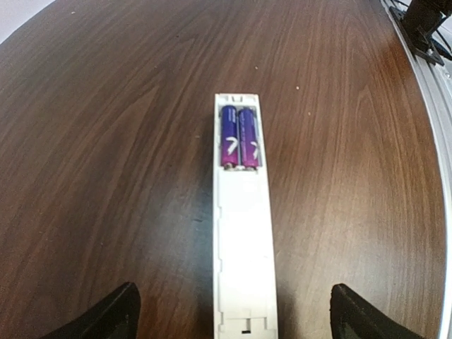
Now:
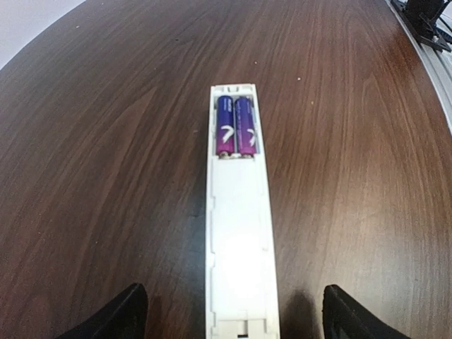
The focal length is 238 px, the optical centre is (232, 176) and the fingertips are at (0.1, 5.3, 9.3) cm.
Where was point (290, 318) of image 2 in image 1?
[283, 315]
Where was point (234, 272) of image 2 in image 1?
[239, 276]
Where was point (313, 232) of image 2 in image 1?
[305, 239]
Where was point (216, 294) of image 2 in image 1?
[223, 296]
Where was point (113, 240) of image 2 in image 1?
[118, 242]
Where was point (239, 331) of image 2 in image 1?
[243, 328]
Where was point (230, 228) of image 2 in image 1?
[235, 237]
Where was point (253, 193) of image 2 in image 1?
[256, 204]
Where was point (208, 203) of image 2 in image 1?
[215, 212]
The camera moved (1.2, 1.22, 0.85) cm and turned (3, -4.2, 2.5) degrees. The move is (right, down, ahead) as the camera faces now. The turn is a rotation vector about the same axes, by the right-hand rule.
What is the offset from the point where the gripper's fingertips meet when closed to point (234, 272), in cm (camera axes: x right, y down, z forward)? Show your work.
In image 1: (239, 276)
Lens distortion: small
Corrected for the turn = (239, 276) rotated by (-3, 4.2, -2.5) degrees = (262, 291)
Shift in x = 262 − 234 = 28 px
Pixels from centre = 262 − 232 = 30 px
Depth = (focal length × move right − pixels from centre × move ahead) / shift = (238 × 1.2 − 30 × 0.85) / 28 = (285.6 − 25.5) / 28 = 260.1 / 28 = 9.3 cm
Right of the camera ≈ 0.1 cm
Down from the camera ≈ 4.0 cm
From the fingertips = (right, down, depth) − fingertips = (0.1, 4.0, 9.3) − (0.1, 5.3, 9.3) = (0.0, -1.3, 0.0) cm
Would the fingertips close on that exact spot? maybe
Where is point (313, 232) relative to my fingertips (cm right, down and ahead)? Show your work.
In image 1: (305, 239)
Lens distortion: small
Corrected for the turn = (305, 239) rotated by (-3, 4.2, -2.5) degrees = (329, 251)
Shift in y = 251 − 232 = 19 px
Pixels from centre = 251 − 176 = 75 px
Depth = (focal length × move down − pixels from centre × move ahead) / shift = (238 × 1.22 − 75 × 0.85) / 19 = (290.36 − 63.75) / 19 = 226.61 / 19 = 11.9 cm
Right of the camera ≈ 4.3 cm
Down from the camera ≈ 3.0 cm
From the fingertips = (right, down, depth) − fingertips = (4.3, 3.0, 11.9) − (0.1, 5.3, 9.3) = (4.2, -2.3, 2.6) cm
Would the fingertips close on that exact spot? no
